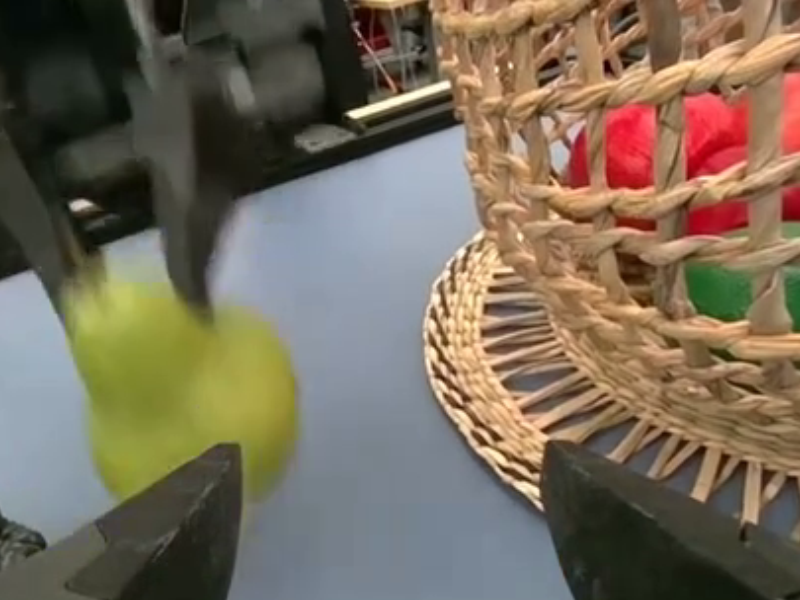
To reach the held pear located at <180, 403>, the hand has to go left.
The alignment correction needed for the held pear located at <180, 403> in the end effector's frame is 0.059 m left and 0.032 m down.
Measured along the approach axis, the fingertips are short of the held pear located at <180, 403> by 0.094 m.
